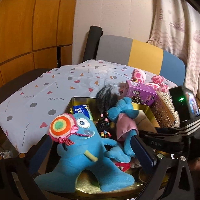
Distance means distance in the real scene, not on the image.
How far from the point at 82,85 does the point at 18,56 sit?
689mm

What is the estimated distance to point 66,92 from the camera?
410mm

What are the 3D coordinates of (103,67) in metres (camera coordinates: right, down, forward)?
(0.033, -0.262, 0.725)

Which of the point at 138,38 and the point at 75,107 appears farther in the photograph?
the point at 138,38

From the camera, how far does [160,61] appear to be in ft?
2.72

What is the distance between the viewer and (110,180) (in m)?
0.11

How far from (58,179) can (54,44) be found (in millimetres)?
1245

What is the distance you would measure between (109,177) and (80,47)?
1545 millimetres

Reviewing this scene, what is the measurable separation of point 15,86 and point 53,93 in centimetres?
33.7

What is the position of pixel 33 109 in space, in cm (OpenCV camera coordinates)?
(-24.9, 3.2, 29.3)

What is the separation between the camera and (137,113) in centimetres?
19.0

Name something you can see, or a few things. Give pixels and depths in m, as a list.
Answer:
- small blue plush (124, 113): 0.214 m
- large blue plush (85, 146): 0.139 m

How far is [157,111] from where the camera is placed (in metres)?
0.29

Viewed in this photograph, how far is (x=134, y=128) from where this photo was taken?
0.559ft

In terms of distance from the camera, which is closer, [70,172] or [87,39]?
[70,172]

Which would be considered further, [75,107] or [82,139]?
[75,107]

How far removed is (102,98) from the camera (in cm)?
26.4

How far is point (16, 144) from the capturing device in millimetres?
169
